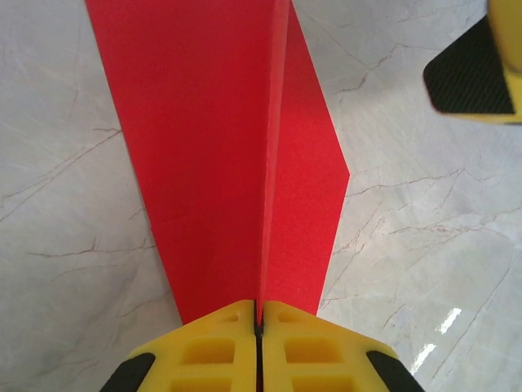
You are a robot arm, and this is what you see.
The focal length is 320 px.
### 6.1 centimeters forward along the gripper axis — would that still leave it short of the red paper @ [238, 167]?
Nope

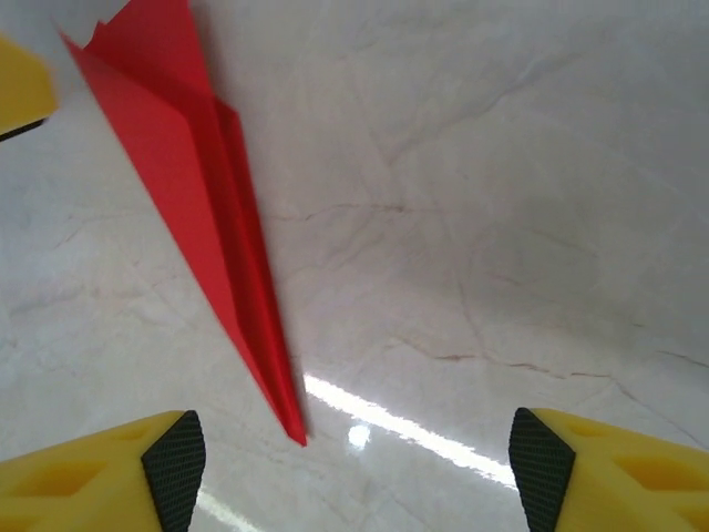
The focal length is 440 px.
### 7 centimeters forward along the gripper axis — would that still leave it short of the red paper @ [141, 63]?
Yep

